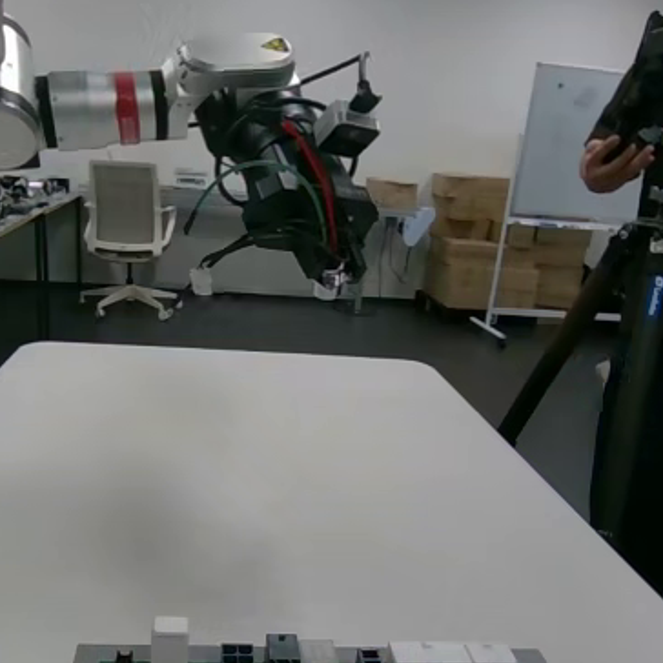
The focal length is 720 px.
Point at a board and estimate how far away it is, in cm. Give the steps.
Pixel: (563, 113)
Opposite edges: (573, 220), (585, 67)
Size in pixels = sqrt((585 - 573)^2 + (220 - 67)^2) = 153 px
Real size ≈ 89.0 cm
Distance from the camera = focal length * real size / size in pixels = 720 * 89.0 / 153 = 418.8 cm
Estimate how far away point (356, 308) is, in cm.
523.9
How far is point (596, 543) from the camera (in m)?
0.71
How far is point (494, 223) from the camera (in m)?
4.93
